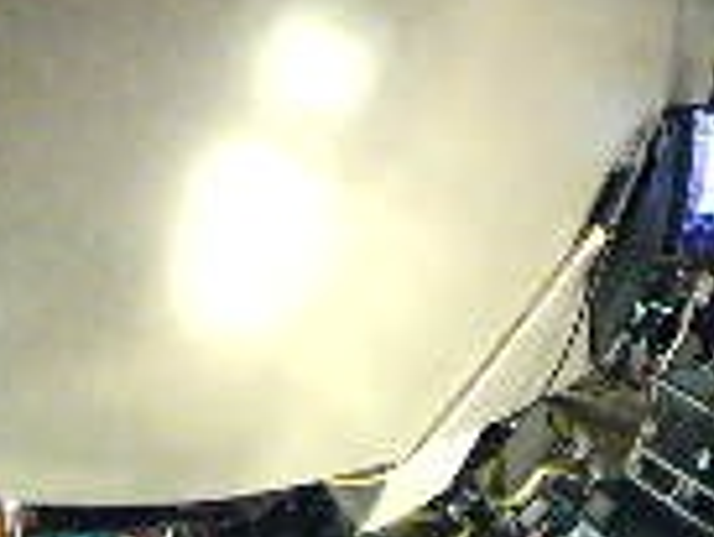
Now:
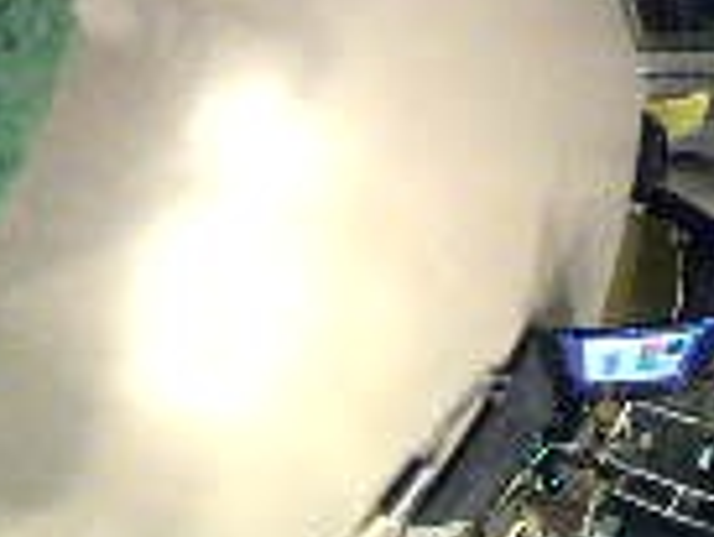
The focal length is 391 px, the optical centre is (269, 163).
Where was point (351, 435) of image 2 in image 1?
[599, 61]
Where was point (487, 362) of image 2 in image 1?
[649, 109]
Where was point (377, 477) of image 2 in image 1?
[598, 161]
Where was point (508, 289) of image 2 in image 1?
[660, 40]
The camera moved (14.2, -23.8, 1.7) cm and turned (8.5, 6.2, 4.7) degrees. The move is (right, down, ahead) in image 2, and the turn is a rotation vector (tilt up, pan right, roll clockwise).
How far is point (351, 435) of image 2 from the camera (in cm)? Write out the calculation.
Same point in image 1: (599, 61)
Lens distortion: too large to triangulate
Depth by eye: about 23.0 cm
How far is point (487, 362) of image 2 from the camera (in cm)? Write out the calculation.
Same point in image 1: (649, 109)
Lens distortion: too large to triangulate
Depth by eye: about 33.3 cm
